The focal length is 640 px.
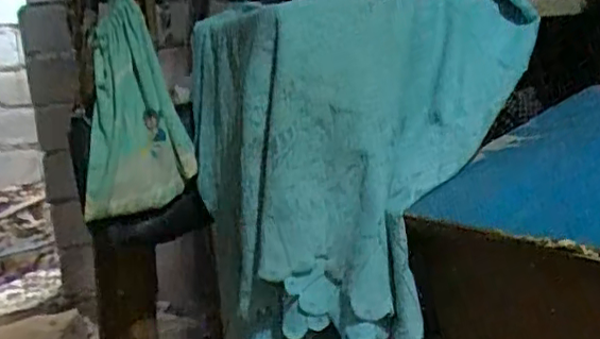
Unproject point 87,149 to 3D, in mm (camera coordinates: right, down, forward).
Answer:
(-303, -29, 921)

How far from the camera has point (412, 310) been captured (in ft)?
2.00

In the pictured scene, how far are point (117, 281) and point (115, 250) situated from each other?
7.2cm

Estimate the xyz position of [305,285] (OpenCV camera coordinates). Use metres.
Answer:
(0.006, 0.123, 0.680)

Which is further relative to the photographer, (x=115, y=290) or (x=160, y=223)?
(x=115, y=290)

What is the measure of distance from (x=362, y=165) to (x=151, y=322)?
0.61 meters

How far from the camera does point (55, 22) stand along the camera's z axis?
8.850 feet

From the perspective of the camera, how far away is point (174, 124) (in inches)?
35.63

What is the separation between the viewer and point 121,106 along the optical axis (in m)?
0.97

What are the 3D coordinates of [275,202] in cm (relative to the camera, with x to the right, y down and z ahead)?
(-2.7, 3.6, 69.9)

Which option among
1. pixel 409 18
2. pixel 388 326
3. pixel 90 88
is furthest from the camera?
pixel 90 88

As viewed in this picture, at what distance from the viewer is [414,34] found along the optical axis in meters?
0.77

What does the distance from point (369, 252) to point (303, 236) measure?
7.4cm

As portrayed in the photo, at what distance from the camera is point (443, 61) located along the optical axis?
77.5cm

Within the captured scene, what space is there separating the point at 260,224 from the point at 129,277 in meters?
0.42

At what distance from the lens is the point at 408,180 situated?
25.26 inches

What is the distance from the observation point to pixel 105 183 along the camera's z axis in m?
0.87

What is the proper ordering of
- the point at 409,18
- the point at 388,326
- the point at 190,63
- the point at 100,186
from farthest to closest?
the point at 190,63
the point at 100,186
the point at 409,18
the point at 388,326

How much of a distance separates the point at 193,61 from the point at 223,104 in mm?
455

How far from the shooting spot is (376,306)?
62.9 cm

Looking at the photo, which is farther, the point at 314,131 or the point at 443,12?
the point at 443,12

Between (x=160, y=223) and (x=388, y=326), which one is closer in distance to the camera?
(x=388, y=326)

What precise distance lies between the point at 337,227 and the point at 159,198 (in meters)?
0.34
